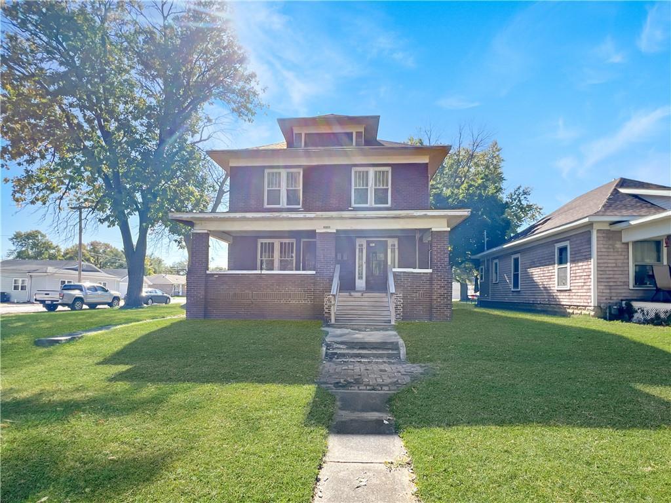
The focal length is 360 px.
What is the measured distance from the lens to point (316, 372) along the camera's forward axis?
21.8ft

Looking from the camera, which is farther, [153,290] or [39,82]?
[153,290]

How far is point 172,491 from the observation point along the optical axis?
3020 mm

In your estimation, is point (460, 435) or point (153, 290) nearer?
point (460, 435)

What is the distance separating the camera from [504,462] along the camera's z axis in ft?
11.4

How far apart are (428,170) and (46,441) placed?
14.4 m

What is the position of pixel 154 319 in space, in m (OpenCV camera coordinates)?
(-6.86, 2.57, 13.64)

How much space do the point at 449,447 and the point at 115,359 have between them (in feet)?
22.4

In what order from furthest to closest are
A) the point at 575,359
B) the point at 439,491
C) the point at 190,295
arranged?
the point at 190,295, the point at 575,359, the point at 439,491

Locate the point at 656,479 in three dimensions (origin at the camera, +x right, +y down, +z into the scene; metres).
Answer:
(2.84, 2.01, 3.19)

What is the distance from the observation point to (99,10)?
20766 millimetres

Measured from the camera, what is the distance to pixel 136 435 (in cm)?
406

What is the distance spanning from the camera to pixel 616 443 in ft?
12.6

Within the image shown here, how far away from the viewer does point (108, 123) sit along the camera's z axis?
21.7 meters

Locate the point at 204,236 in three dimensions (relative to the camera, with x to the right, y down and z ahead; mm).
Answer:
(-4764, -561, 13133)

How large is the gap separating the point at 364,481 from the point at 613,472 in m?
2.27

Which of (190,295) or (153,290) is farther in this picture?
(153,290)

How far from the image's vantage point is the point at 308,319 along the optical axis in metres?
12.3

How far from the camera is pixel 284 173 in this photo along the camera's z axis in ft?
50.3

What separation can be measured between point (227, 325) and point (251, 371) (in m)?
4.69

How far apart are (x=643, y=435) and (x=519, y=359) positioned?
3.28 m

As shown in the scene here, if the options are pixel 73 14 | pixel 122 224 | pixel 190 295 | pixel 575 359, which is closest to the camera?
pixel 575 359

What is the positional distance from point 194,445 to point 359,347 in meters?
5.02
